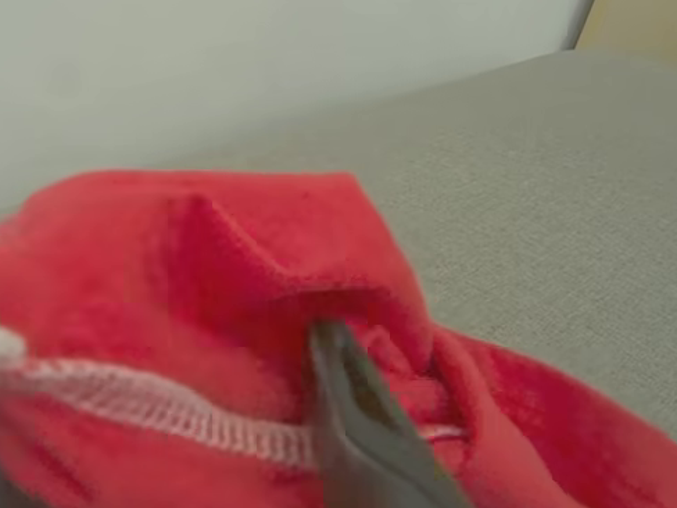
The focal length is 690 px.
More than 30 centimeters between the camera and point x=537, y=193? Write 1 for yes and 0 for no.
1
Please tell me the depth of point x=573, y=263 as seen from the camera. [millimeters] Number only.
325
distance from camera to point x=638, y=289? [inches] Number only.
12.5
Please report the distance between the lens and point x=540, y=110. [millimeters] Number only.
472
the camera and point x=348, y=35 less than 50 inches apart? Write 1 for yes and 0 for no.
1
